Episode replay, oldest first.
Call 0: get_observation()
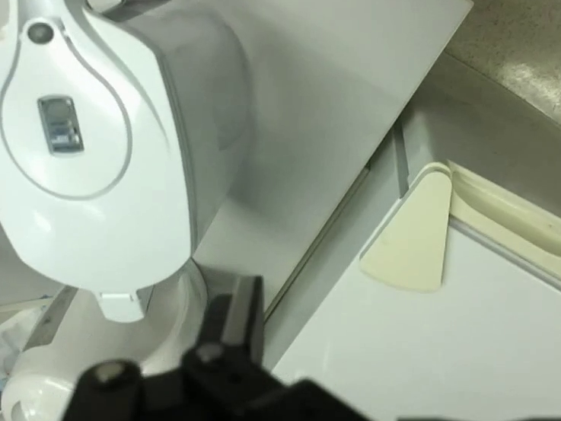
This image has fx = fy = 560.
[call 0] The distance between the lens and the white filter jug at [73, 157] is 0.359 metres.
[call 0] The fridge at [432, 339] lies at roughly 0.522 metres from the camera.
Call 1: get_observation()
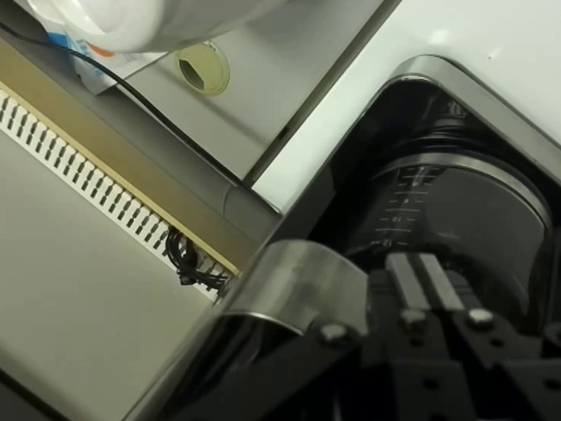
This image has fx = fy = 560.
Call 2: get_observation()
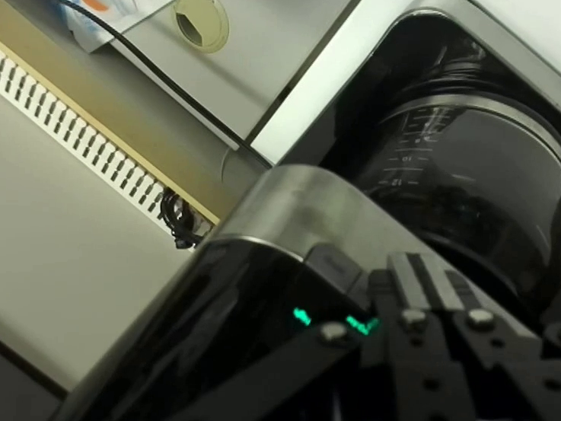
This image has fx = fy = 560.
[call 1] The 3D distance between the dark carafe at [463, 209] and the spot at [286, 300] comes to 0.160 metres.
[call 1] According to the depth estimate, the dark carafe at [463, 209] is 0.318 metres from the camera.
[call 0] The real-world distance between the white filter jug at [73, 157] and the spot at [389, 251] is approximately 0.267 metres.
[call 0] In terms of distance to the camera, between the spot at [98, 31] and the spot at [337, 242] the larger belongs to the spot at [337, 242].
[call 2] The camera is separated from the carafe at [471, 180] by 0.278 metres.
